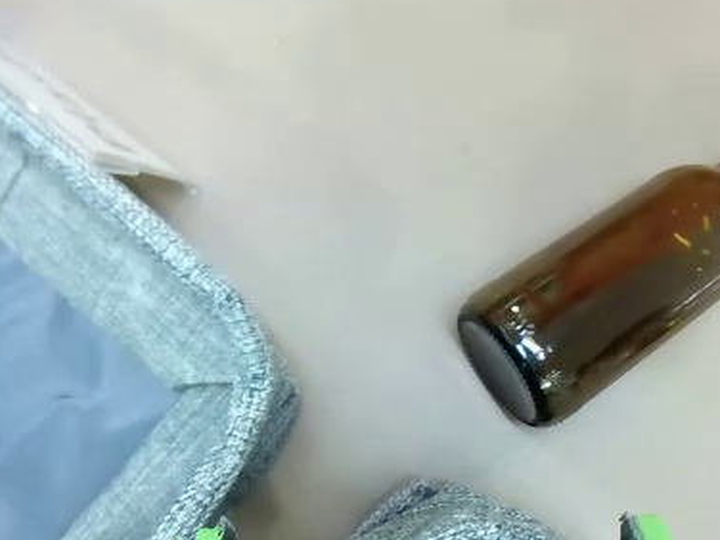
Q1. Quick one: point [529, 376] nearer the lens than point [20, 14]?
1) Yes
2) No
A1. 1

Q2. Could you work out the distance between point [20, 14] and point [529, 376]?
1) 22.9 in
2) 99.1 in
3) 11.0 in
4) 47.7 in
A2. 3

Q3. Need depth of point [391, 171] from the camera.
1) 4.0 in
2) 11.1 in
3) 6.7 in
A3. 2

Q4. Along the viewing direction, how far away is point [383, 368]?
1) 5.2 in
2) 10.3 in
A4. 2

Q5. How far away from the viewer does point [502, 405] sit?
1) 6.5 in
2) 10.2 in
3) 16.2 in
A5. 2

Q6. What depth would a depth sensor at the camera report for point [288, 45]?
1) 5.4 in
2) 11.6 in
A6. 2

